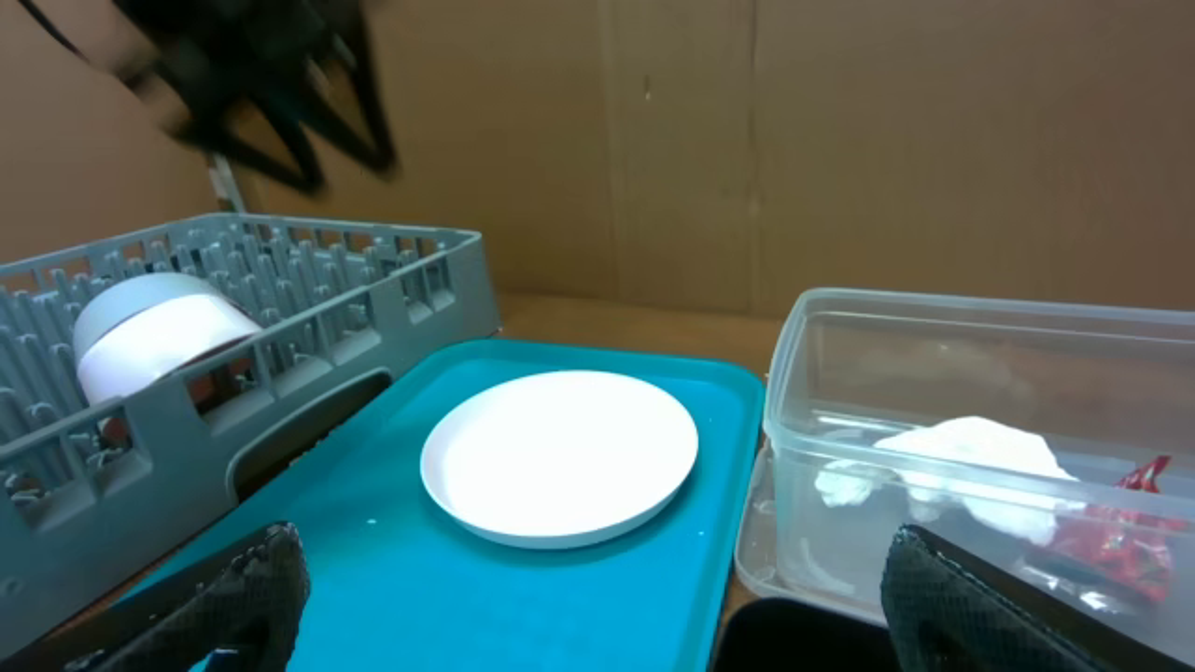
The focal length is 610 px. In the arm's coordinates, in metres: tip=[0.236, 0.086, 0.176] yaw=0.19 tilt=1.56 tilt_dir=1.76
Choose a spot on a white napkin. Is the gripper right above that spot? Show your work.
White napkin: at (968, 439)
Where the gripper would land: below the image
Gap right in the image ≈ 0.206 m
Gap up in the image ≈ 0.216 m
Image right, in the arm's axes = (cos(yaw), sin(yaw)) = (cos(0.19), sin(0.19)) = (0.982, 0.189)
Image up, in the arm's axes = (-sin(yaw), cos(yaw)) = (-0.189, 0.982)
Move = gap right · image right + gap up · image up = 0.206 · (0.982, 0.189) + 0.216 · (-0.189, 0.982) = (0.161, 0.251) m
Goal = tip + move = (0.236, 0.086) + (0.161, 0.251) = (0.397, 0.337) m
Length of the move = √(0.161² + 0.251²) = 0.298 m
Lined up (within 0.02 m)? 0.298 ≥ 0.02, so no
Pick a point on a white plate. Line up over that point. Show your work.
White plate: at (557, 458)
Where the gripper would land: below the image
Gap right in the image ≈ -0.038 m
Gap up in the image ≈ 0.274 m
Image right, in the arm's axes = (cos(yaw), sin(yaw)) = (cos(0.19), sin(0.19)) = (0.982, 0.189)
Image up, in the arm's axes = (-sin(yaw), cos(yaw)) = (-0.189, 0.982)
Move = gap right · image right + gap up · image up = -0.038 · (0.982, 0.189) + 0.274 · (-0.189, 0.982) = (-0.089, 0.262) m
Goal = tip + move = (0.236, 0.086) + (-0.089, 0.262) = (0.147, 0.348) m
Length of the move = √((-0.089)² + 0.262²) = 0.277 m
Lined up already (within 0.02 m)? 0.277 ≥ 0.02, so no
